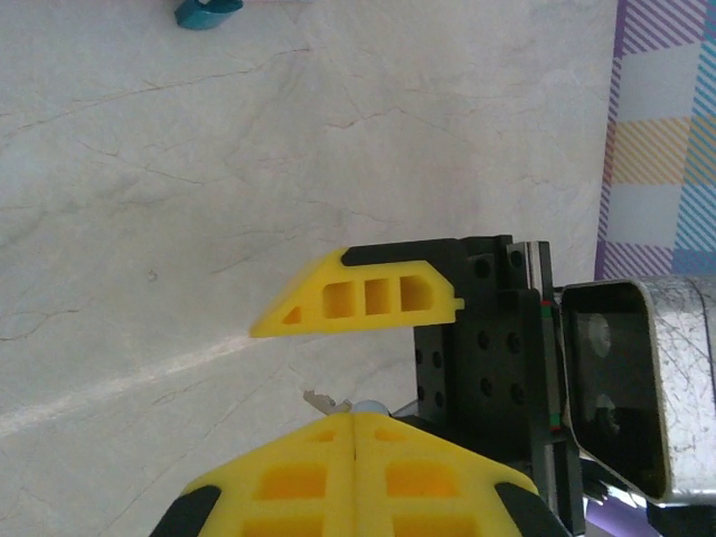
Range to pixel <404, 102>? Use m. Pixel <404, 102> appears at a camera distance of 0.326m.
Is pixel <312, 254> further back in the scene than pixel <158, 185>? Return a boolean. true
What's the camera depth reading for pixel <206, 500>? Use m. The camera sees pixel <206, 500> at a depth of 0.060m.
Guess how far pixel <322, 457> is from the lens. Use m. The picture puts pixel <322, 457> at a depth of 0.072m.
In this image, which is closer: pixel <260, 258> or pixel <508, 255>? Weighing pixel <260, 258> against pixel <508, 255> for camera distance, the nearer is pixel <508, 255>.
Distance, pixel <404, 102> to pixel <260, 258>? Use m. As the crow flies, pixel <404, 102> to pixel <260, 258> is 0.162m.
